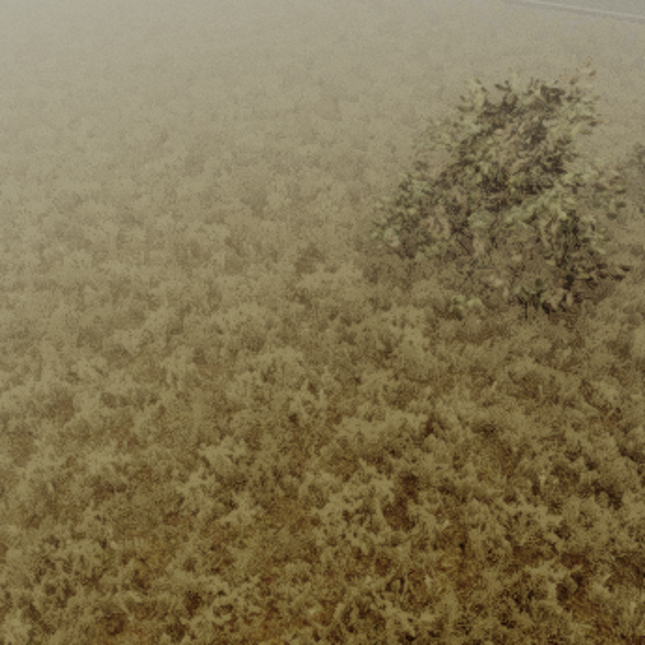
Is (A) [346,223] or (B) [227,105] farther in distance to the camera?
(B) [227,105]

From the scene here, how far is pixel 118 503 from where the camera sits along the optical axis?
6757 millimetres

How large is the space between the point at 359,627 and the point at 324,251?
5742mm

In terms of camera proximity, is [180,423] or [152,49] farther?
[152,49]

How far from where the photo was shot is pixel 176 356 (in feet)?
28.8

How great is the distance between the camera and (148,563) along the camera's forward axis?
6.92 metres

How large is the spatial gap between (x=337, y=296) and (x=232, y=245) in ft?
8.53

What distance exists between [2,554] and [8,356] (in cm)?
312

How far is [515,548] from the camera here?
735 centimetres

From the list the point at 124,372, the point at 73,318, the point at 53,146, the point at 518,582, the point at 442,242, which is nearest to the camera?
the point at 518,582

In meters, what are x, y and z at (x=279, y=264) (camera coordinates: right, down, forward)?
(-0.75, -1.00, 9.97)

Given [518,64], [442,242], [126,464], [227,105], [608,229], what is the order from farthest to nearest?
[518,64] → [227,105] → [608,229] → [442,242] → [126,464]

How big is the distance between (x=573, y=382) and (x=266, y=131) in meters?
8.30

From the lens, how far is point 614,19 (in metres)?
17.2

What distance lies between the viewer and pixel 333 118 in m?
14.4

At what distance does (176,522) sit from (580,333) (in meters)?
6.31

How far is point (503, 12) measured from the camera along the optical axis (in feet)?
64.3

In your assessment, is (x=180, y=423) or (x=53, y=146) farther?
(x=53, y=146)

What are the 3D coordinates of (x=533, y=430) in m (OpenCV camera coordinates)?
(2.41, 1.20, 7.62)

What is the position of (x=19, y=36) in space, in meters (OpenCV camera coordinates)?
(-9.76, -9.17, 17.16)

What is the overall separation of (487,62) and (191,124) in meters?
8.42

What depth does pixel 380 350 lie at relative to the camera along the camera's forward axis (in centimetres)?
916

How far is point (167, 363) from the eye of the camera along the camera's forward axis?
8421 millimetres
